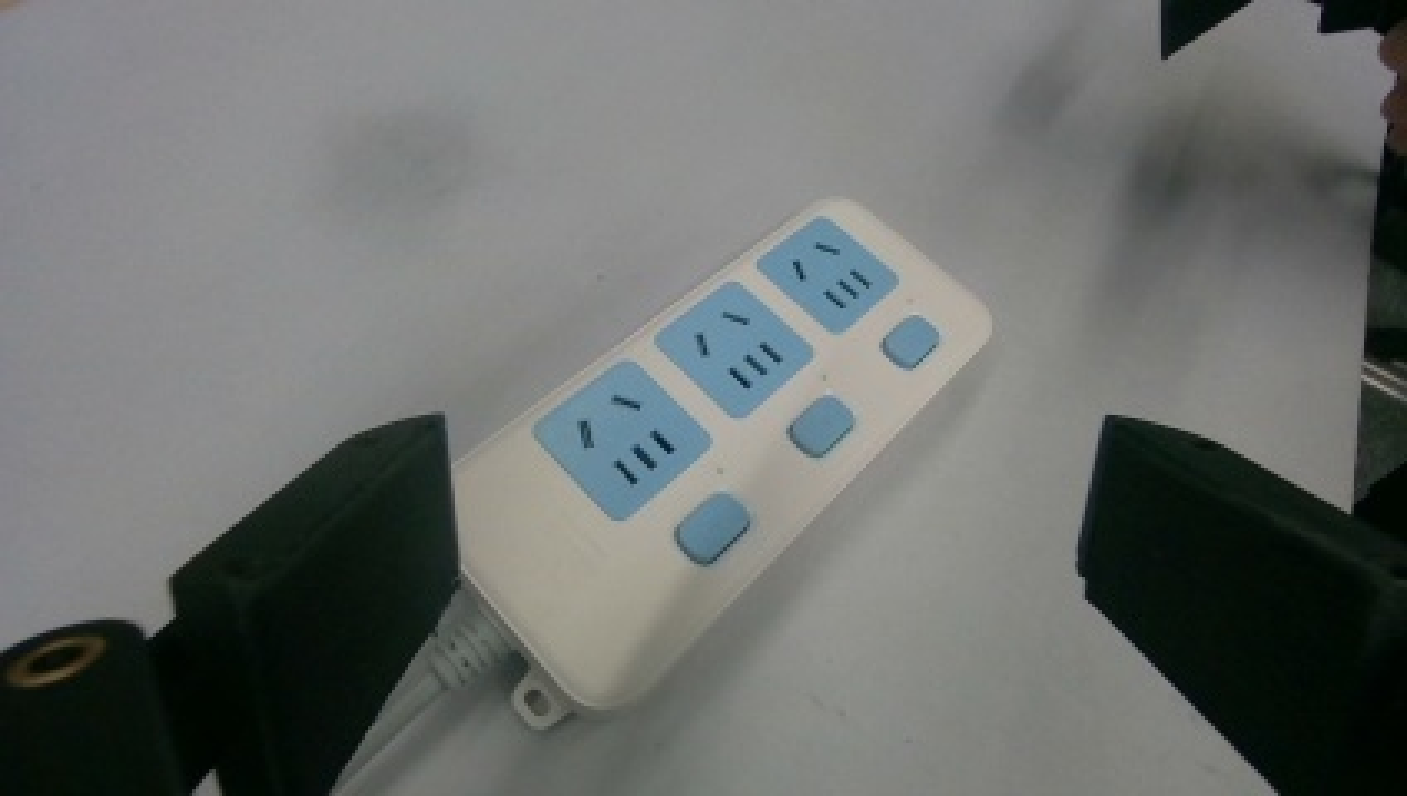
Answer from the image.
<question>will need to grip the power strip, how wide is it
Options: 0.070 m | 0.148 m | 0.314 m</question>
<answer>0.070 m</answer>
<question>depth from camera for the power strip
Options: 0.179 m | 0.086 m | 0.373 m</question>
<answer>0.179 m</answer>
<question>Find the real distance, not the image one, between the blue button at 721,522 and the power strip at 638,495.</question>
<answer>0.021 m</answer>
